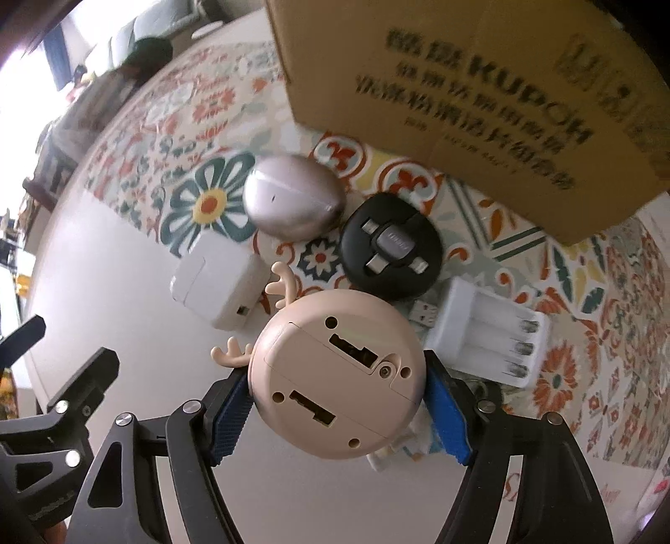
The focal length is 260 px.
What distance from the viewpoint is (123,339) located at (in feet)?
0.47

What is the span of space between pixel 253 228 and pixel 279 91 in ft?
0.48

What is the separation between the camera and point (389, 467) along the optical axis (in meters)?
0.12

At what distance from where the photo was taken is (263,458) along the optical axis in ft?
0.41

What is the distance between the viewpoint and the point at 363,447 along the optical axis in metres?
0.08

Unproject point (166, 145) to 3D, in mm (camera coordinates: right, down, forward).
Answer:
(-166, -137, 179)

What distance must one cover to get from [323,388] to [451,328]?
0.07 meters

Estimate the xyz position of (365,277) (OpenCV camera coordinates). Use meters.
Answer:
(0.012, -0.005, 0.119)

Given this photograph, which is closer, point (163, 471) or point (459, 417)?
point (459, 417)

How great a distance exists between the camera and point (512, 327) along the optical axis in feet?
0.40

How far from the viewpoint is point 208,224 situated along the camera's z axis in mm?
156

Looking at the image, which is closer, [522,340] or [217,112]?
[522,340]

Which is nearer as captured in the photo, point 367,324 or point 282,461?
point 367,324

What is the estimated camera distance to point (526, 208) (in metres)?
0.13

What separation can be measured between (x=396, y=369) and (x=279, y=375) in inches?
1.61

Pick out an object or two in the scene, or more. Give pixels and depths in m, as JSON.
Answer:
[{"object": "battery charger", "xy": [490, 334], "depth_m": 0.123}, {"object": "cardboard box", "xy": [481, 96], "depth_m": 0.080}, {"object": "beige antlered gadget", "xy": [335, 376], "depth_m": 0.084}]

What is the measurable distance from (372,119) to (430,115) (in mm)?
38

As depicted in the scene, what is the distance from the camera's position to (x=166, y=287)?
149 mm
